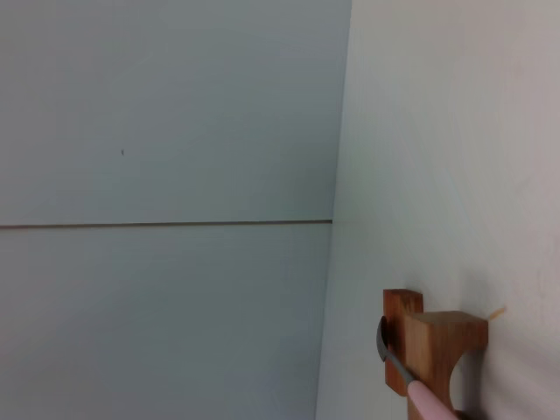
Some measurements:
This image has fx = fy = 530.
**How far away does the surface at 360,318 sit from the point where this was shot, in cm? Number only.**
46.2

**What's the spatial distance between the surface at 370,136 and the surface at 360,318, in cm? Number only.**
15.7

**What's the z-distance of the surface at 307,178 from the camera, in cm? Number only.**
55.2

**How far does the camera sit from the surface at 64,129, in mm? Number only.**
500

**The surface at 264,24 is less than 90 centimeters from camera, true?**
yes

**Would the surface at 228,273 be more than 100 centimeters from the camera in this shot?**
no

